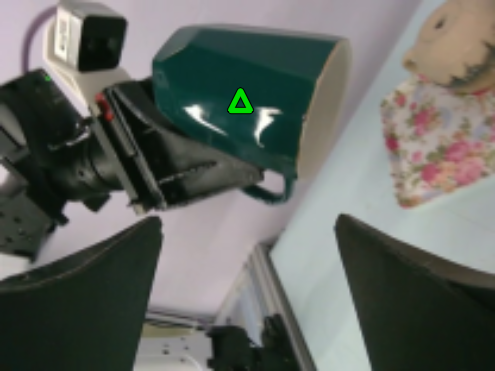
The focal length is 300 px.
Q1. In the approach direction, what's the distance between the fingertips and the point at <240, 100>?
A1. About 0.052 meters.

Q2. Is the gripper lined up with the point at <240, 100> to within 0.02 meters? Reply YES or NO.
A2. NO

